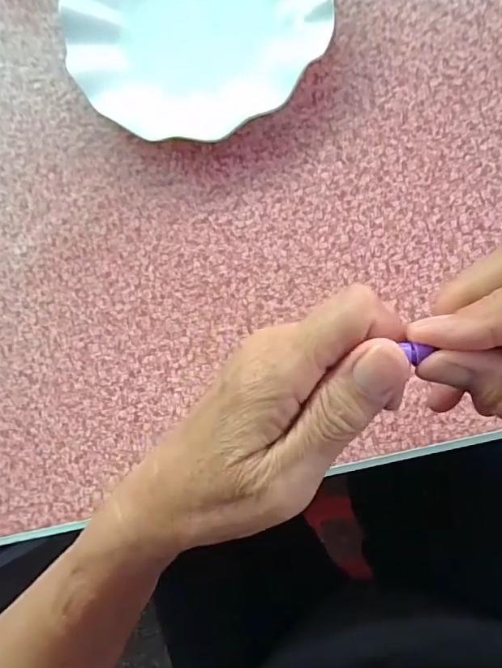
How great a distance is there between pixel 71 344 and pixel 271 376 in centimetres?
23.7

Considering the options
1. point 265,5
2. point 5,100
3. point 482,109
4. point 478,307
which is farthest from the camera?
point 5,100

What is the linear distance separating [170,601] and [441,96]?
47.8 centimetres

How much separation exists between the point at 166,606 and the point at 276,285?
330mm

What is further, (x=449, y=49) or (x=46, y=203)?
(x=46, y=203)

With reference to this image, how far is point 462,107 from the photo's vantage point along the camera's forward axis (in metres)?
0.32

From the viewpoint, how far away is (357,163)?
1.096ft

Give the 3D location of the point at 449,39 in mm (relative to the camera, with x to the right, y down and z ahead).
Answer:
(136, -196, 334)

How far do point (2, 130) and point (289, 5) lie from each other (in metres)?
0.23

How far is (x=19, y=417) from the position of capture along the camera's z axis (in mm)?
359

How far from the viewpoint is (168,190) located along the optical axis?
362 mm

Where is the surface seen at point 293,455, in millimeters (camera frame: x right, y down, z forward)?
(15, 42, 162)

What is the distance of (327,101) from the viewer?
0.35m

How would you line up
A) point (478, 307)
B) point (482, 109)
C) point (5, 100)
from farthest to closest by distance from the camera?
point (5, 100) > point (482, 109) > point (478, 307)

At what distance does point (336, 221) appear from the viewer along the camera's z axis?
0.33m

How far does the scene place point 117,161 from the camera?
373 mm

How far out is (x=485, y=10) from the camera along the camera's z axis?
332 millimetres

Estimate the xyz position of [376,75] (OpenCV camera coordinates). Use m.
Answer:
(0.088, -0.174, 0.341)

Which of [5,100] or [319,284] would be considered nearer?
[319,284]

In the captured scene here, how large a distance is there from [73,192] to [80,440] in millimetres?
179

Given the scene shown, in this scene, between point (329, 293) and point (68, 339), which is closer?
point (329, 293)

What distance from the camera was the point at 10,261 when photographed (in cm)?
37.8

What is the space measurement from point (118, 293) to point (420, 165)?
0.734 ft
